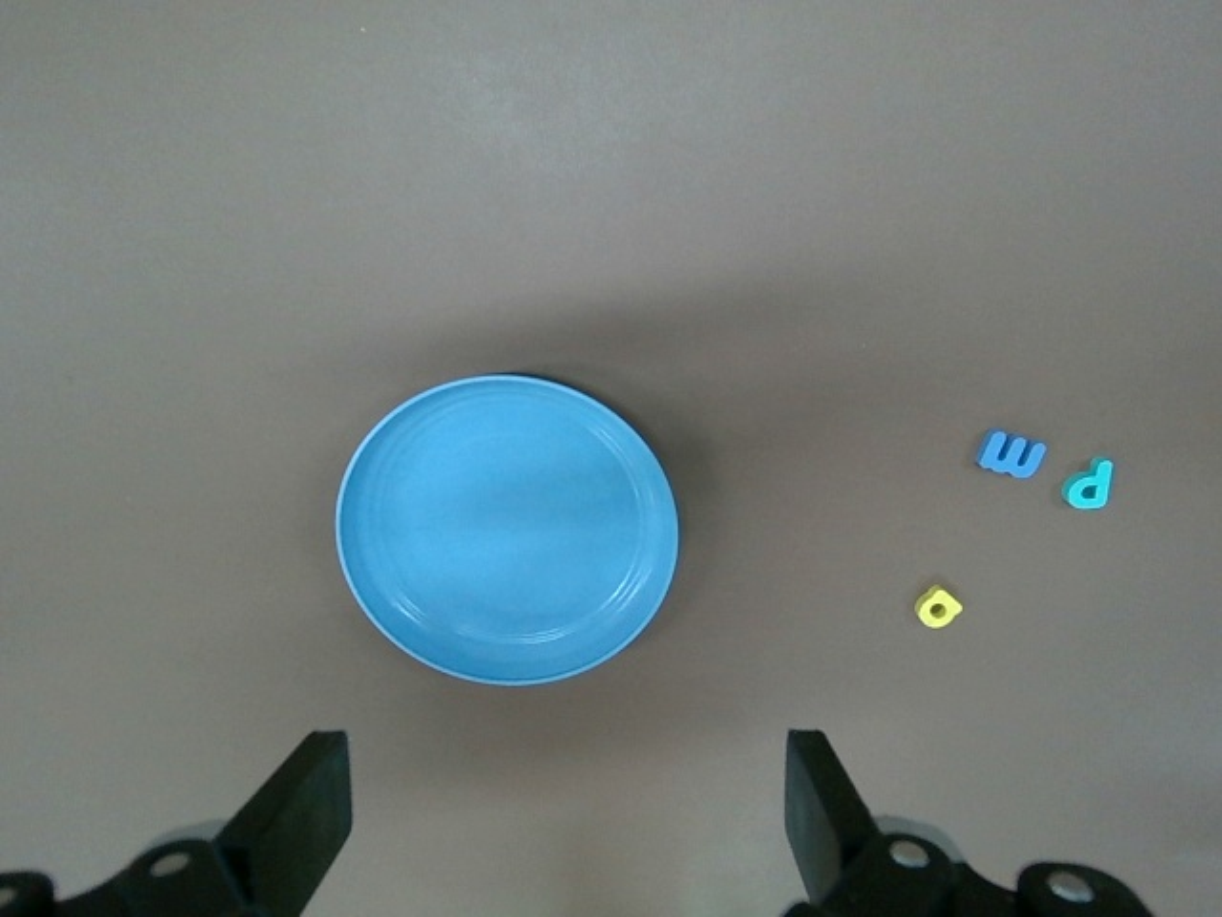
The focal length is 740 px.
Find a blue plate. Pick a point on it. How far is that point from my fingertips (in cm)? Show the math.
Where the fingertips would meet: at (570, 746), depth ≈ 16.4 cm
Blue plate: at (506, 520), depth ≈ 44.5 cm
Ahead = object depth - fingertip depth = 44.5 - 16.4 = 28.1 cm
Right of the fingertips ≈ -5.6 cm
Down from the fingertips ≈ -3.0 cm
Distance = √(ahead² + right² + down²) = √(28.1² + (-5.6)² + (-3.0)²) = 28.8 cm
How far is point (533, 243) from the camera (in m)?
0.396
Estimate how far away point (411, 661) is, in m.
0.480
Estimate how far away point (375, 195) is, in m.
0.385
